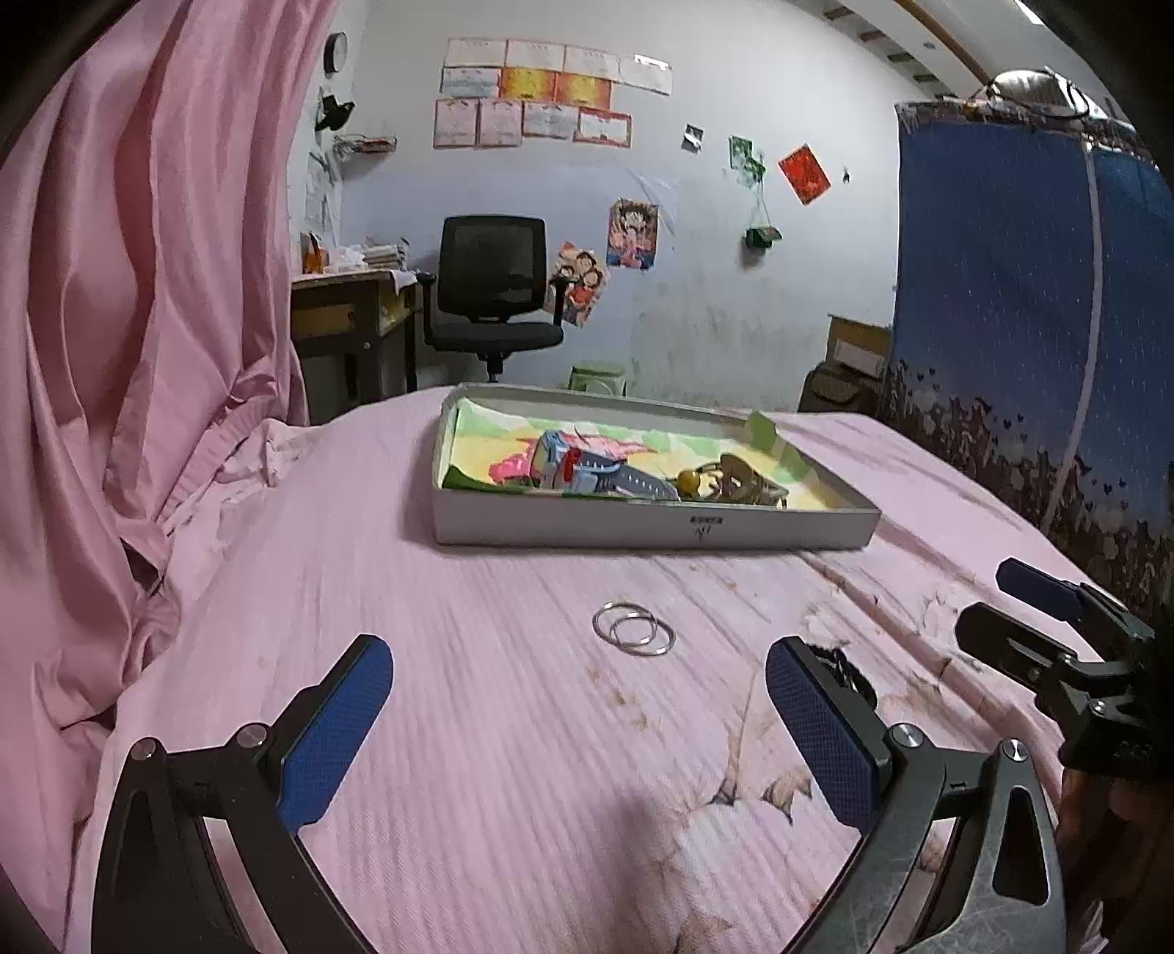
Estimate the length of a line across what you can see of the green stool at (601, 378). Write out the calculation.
Physical size ≈ 23.9 cm
Edges: (571, 374), (625, 381)
Apparent size = √((625 − 571)² + (381 − 374)²) = 54 px
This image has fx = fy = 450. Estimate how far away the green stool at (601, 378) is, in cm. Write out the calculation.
Depth = focal length × physical size / apparent size = 450 × 23.9 / 54 = 199.2 cm
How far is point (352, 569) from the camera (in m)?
0.209
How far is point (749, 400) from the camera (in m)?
2.461
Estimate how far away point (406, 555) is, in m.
0.226
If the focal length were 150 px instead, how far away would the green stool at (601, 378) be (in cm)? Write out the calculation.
Depth = focal length × physical size / apparent size = 150 × 23.9 / 54 = 66.4 cm
